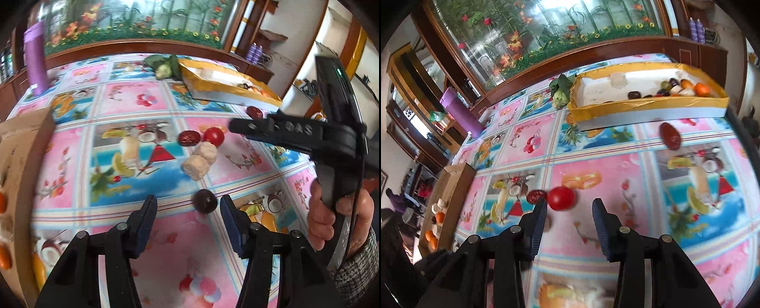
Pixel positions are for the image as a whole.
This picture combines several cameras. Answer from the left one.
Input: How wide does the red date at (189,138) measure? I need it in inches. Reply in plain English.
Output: In reality, the red date at (189,138) is 0.9 in wide.
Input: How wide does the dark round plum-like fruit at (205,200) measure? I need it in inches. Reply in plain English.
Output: In reality, the dark round plum-like fruit at (205,200) is 1.0 in wide.
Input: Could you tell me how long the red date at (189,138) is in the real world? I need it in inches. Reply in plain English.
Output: The longest measurement of the red date at (189,138) is around 1.3 in.
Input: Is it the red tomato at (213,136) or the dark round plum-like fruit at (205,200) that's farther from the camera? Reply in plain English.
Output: From the camera's viewpoint, the farther of the red tomato at (213,136) and the dark round plum-like fruit at (205,200) is the red tomato.
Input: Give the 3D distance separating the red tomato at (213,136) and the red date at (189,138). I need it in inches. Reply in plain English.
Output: Measured in 3D, the distance from the red tomato at (213,136) to the red date at (189,138) is 1.4 in.
